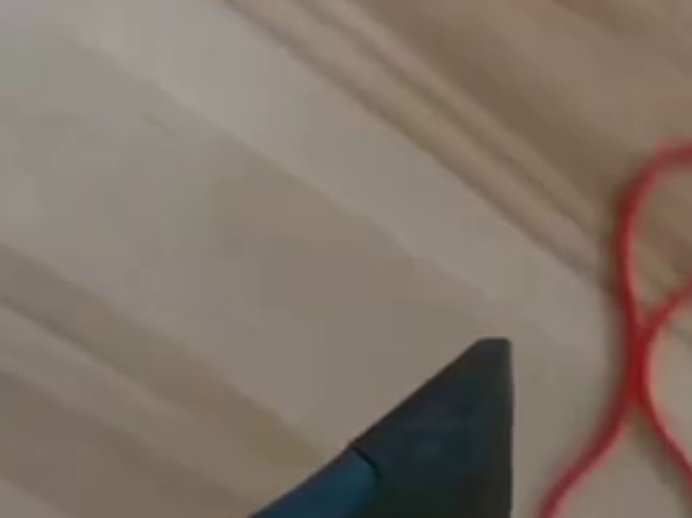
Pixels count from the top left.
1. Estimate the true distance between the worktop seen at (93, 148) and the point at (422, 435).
Roughly 9.3 centimeters in a straight line.
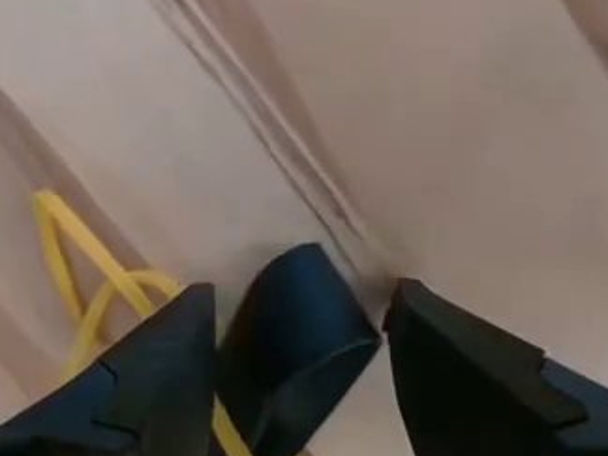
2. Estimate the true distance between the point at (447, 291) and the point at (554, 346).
Roughly 2.1 centimeters in a straight line.
